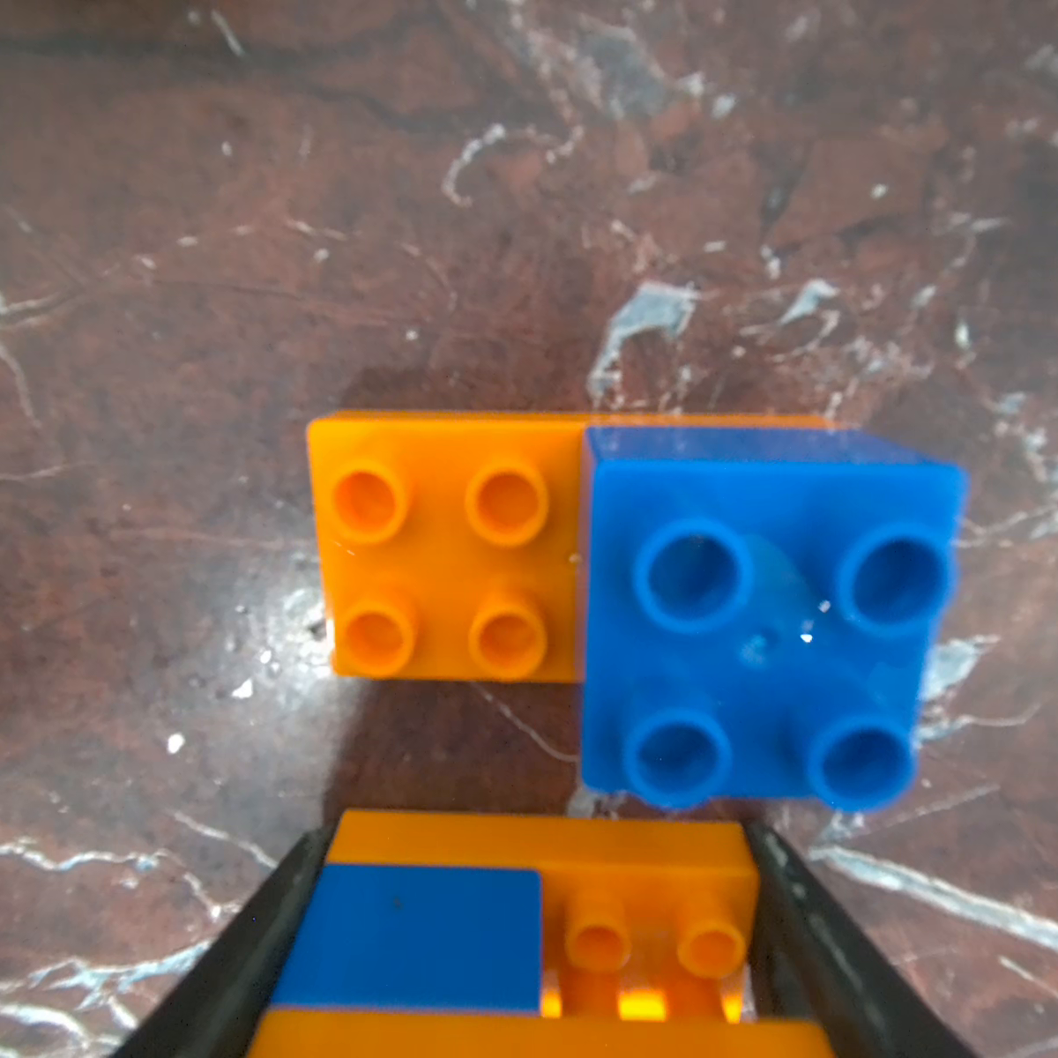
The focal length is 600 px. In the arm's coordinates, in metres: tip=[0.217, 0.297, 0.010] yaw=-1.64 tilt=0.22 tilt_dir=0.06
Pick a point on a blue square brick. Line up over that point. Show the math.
Blue square brick: at (769, 545)
Where the gripper would land: (538, 859)
Error right in the picture ~ 0.020 m
Error up in the picture ~ 0.059 m
Picture right, in the arm's axes = (cos(yaw), sin(yaw)) = (cos(-1.64), sin(-1.64)) = (-0.069, -0.998)
Picture up, in the arm's axes = (-sin(yaw), cos(yaw)) = (0.998, -0.069)
Move = error right * picture right + error up * picture up = 0.020 * (-0.069, -0.998) + 0.059 * (0.998, -0.069) = (0.058, -0.024) m
New position = tip + move = (0.217, 0.297) + (0.058, -0.024) = (0.275, 0.273) m
Length of the move = sqrt(0.058**2 + (-0.024)**2) = 0.063 m
Lined up before moving (within 0.02 m)? 0.063 >= 0.02, so no
